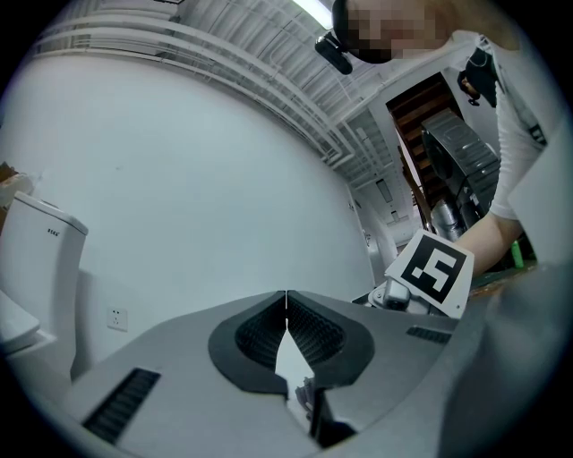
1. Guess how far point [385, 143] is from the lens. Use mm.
around 1989 mm
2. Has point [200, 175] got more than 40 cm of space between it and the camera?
yes
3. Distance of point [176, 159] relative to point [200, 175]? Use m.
around 0.175 m
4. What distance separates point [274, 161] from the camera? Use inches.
around 48.1 in
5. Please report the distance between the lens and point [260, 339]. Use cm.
around 7.3 cm
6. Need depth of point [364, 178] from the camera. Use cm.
around 279.3 cm
